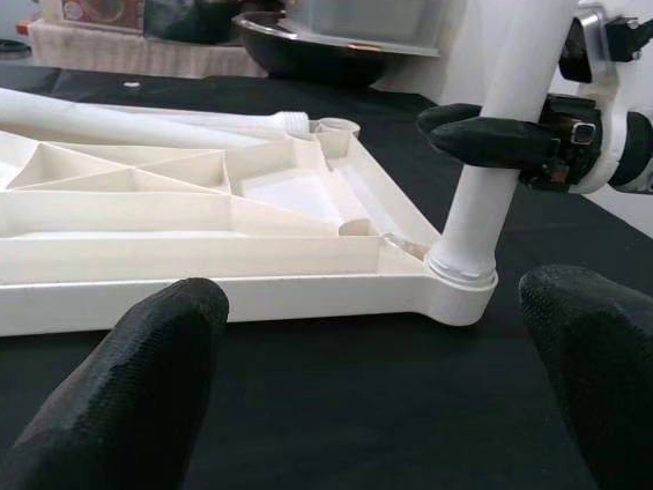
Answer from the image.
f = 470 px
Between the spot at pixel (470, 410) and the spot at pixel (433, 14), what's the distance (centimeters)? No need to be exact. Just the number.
76

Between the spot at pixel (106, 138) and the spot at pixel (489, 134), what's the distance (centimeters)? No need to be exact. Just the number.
38

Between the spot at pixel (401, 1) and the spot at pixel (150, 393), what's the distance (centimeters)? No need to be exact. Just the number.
87

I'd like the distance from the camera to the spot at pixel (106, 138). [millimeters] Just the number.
469

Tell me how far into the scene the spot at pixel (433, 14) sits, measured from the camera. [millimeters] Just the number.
828

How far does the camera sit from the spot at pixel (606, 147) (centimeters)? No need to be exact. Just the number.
27

